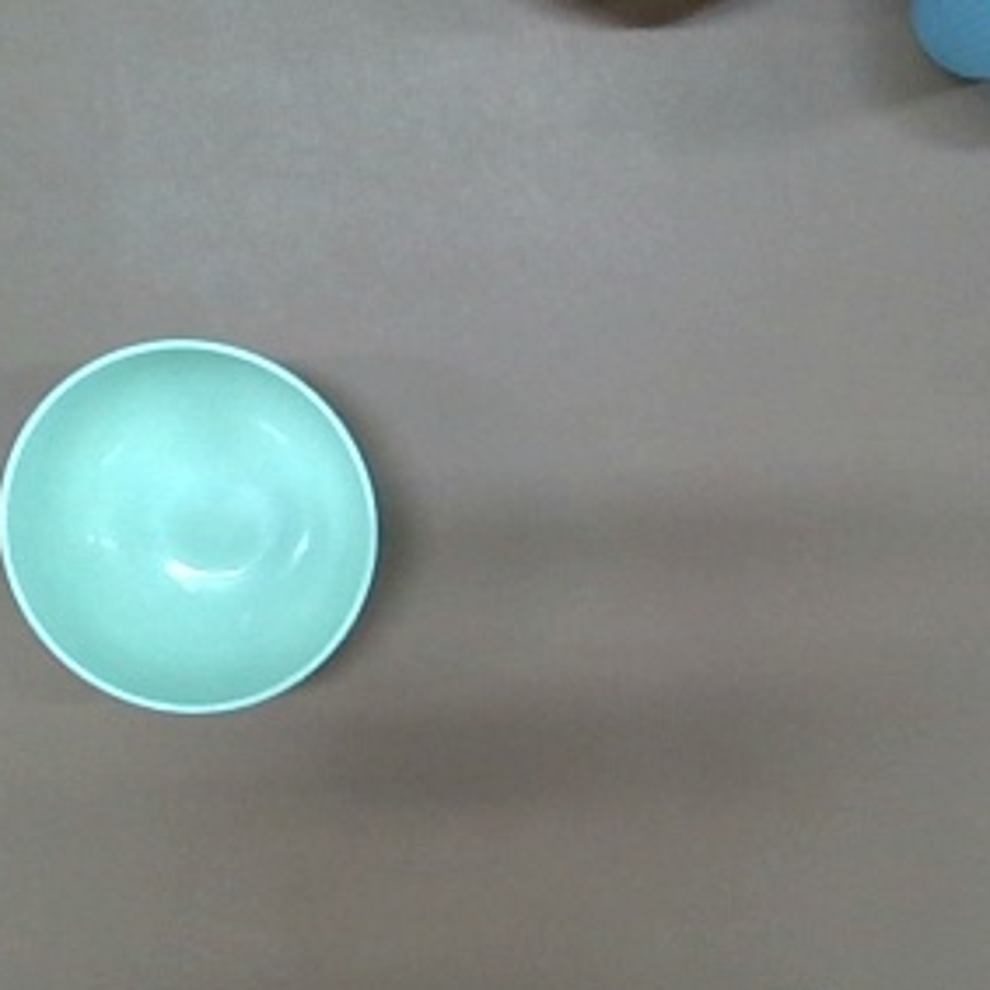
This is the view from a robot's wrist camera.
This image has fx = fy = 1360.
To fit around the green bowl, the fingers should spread 13 centimetres.
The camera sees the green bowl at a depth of 53 centimetres.
